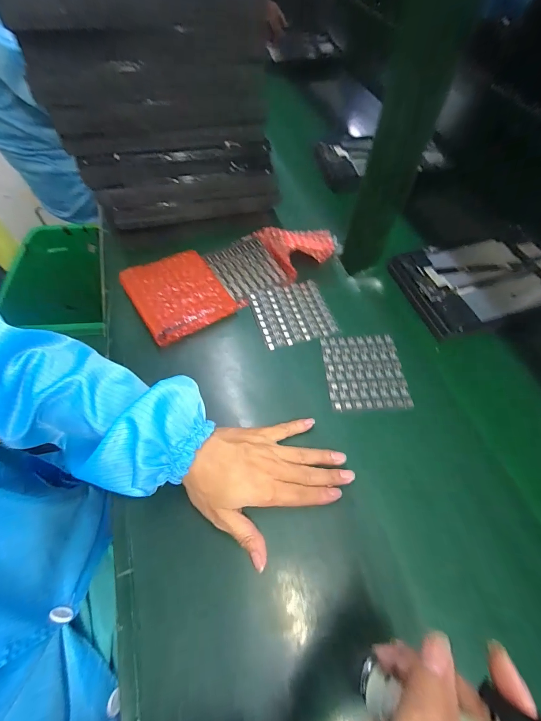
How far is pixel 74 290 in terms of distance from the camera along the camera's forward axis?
78.6 cm

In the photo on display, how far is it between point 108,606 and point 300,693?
0.227 meters

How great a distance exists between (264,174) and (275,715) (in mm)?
561

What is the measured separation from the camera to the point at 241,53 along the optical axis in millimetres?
343

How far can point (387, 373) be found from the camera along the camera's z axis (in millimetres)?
381

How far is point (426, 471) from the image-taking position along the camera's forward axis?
324 millimetres

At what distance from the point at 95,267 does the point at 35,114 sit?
360mm

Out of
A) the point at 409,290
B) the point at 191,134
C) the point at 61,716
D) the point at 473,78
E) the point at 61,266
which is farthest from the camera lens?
the point at 473,78

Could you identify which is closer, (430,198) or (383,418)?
(383,418)

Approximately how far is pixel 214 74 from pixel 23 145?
2.452 feet

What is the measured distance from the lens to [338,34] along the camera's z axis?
1077 millimetres

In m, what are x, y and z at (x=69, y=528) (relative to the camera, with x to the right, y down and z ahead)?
(-0.215, 0.180, 0.335)

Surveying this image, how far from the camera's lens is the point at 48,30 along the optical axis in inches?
11.10

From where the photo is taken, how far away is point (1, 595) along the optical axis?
23.6 centimetres

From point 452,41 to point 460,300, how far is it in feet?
3.810

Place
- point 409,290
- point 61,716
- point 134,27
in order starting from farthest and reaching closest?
point 409,290 → point 134,27 → point 61,716

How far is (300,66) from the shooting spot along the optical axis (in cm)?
87.2

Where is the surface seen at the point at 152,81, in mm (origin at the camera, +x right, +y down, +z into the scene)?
(-126, -299, 335)

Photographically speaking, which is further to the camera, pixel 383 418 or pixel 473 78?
pixel 473 78

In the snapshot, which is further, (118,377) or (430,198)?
(430,198)

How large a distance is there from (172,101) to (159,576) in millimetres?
498

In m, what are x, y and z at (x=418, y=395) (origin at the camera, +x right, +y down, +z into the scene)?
(0.174, 0.041, 0.368)

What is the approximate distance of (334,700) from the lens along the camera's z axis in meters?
0.233
